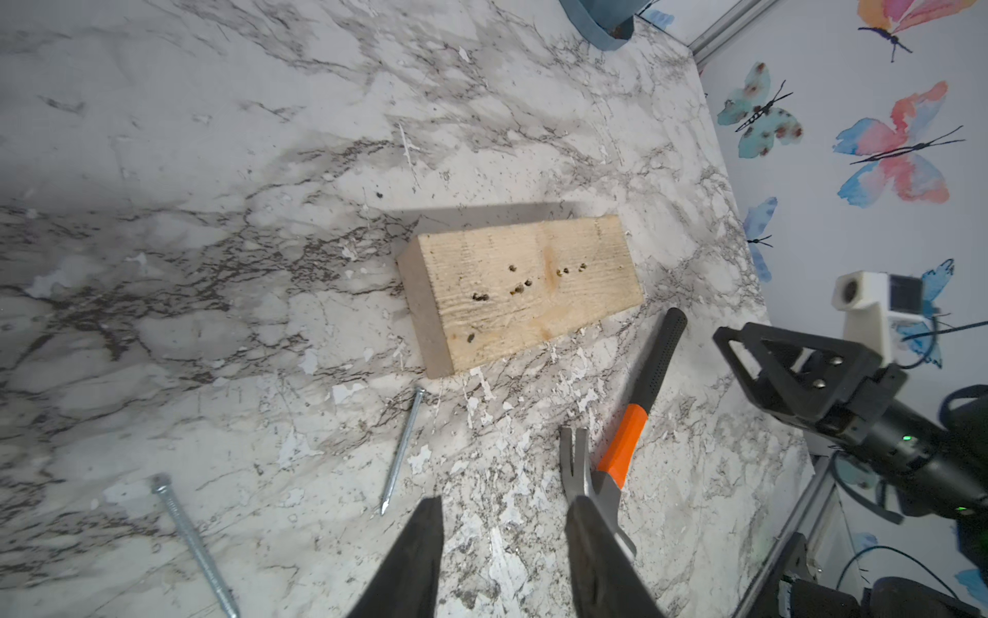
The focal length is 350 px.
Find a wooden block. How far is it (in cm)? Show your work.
Location: (502, 288)
Endpoints: (505, 226), (537, 344)
Apparent span = √((537 - 505)² + (344 - 226)²) = 122 px
Physical span ≈ 7.8 cm
Depth = focal length · physical span / apparent span = 350 · 7.8 / 122 = 22.4 cm
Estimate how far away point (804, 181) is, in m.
0.566
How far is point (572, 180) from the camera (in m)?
0.349
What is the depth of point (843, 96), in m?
0.517
